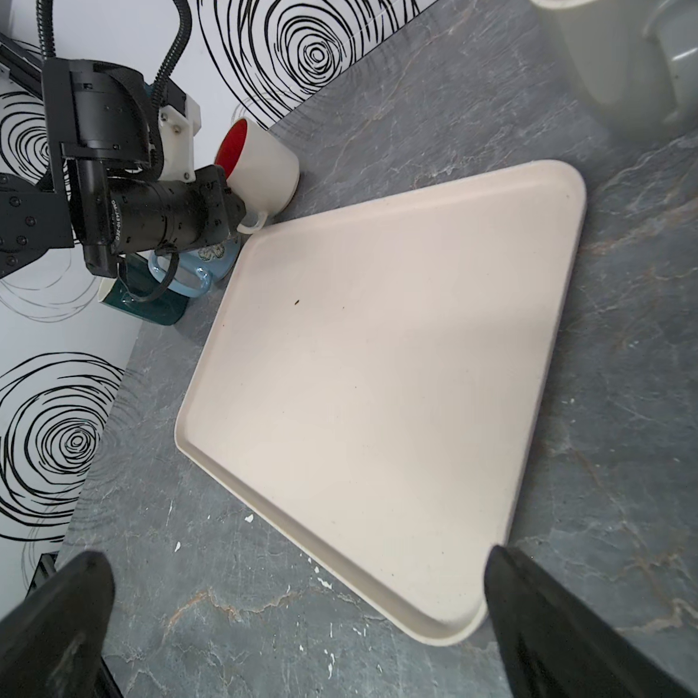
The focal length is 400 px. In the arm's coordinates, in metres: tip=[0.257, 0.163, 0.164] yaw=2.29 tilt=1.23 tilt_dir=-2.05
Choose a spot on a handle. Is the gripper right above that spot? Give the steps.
Handle: at (684, 28)
Going straight down, the gripper lands at: (532, 596)
Error right in the image ~ 0.134 m
Error up in the image ~ 0.155 m
Image right, in the arm's axes = (cos(yaw), sin(yaw)) = (cos(2.29), sin(2.29)) = (-0.659, 0.752)
Image up, in the arm's axes = (-sin(yaw), cos(yaw)) = (-0.752, -0.659)
Move = error right * image right + error up * image up = 0.134 * (-0.659, 0.752) + 0.155 * (-0.752, -0.659) = (-0.205, -0.001) m
Target = tip + move = (0.257, 0.163) + (-0.205, -0.001) = (0.052, 0.162) m
Length of the move = sqrt((-0.205)**2 + (-0.001)**2) = 0.205 m
Lined up (within 0.02 m)? 0.205 >= 0.02, so no
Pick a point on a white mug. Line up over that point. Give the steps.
White mug: at (259, 165)
Going straight down, the gripper lands at: (532, 596)
Error right in the image ~ -0.139 m
Error up in the image ~ 0.401 m
Image right, in the arm's axes = (cos(yaw), sin(yaw)) = (cos(2.29), sin(2.29)) = (-0.659, 0.752)
Image up, in the arm's axes = (-sin(yaw), cos(yaw)) = (-0.752, -0.659)
Move = error right * image right + error up * image up = -0.139 * (-0.659, 0.752) + 0.401 * (-0.752, -0.659) = (-0.210, -0.369) m
Target = tip + move = (0.257, 0.163) + (-0.210, -0.369) = (0.047, -0.206) m
Length of the move = sqrt((-0.210)**2 + (-0.369)**2) = 0.425 m
Already lined up (within 0.02 m)? 0.425 >= 0.02, so no
